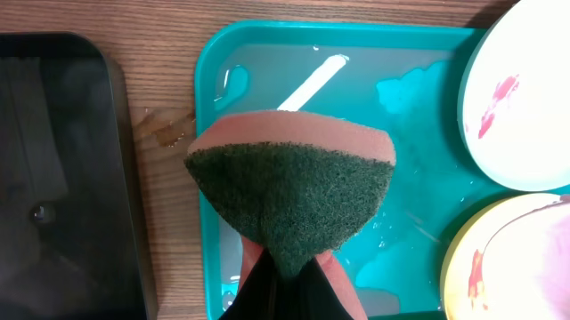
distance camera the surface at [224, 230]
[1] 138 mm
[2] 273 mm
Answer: 2
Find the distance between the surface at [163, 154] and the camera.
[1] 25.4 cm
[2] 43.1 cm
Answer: 1
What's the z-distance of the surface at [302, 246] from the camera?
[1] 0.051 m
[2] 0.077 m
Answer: 2
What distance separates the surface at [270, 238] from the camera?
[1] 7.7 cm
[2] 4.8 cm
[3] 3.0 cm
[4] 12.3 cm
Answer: 1
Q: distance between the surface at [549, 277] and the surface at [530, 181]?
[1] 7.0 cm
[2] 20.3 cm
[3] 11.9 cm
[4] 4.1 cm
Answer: 3
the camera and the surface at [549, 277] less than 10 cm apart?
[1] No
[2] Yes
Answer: 1
